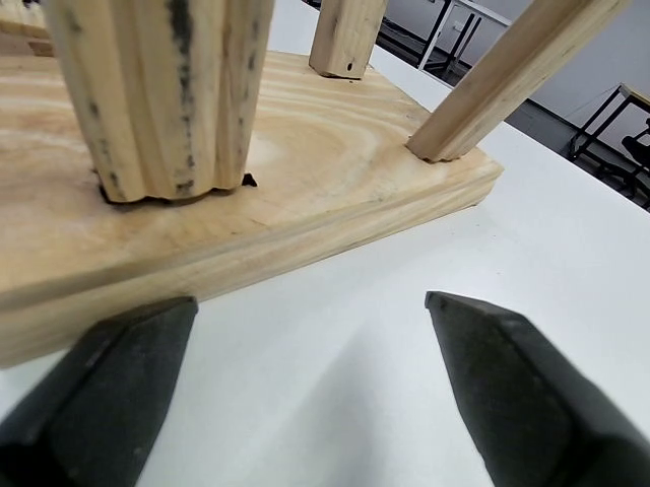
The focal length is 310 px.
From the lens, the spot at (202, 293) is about 4.3 in away.
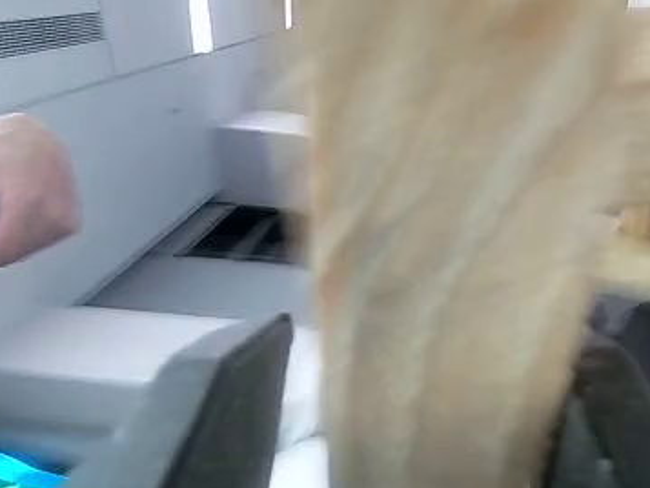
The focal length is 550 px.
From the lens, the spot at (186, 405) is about 2.7 in away.
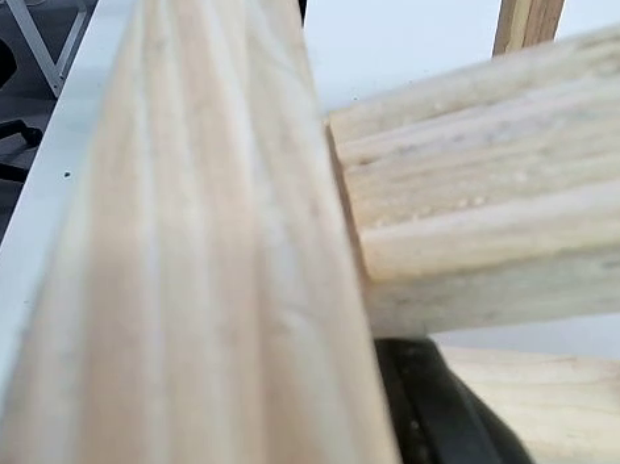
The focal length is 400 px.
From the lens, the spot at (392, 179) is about 2.5 in away.
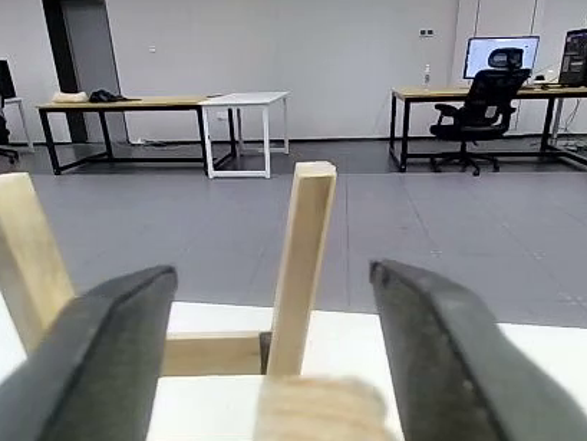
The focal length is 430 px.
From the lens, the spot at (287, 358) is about 8.5 in away.
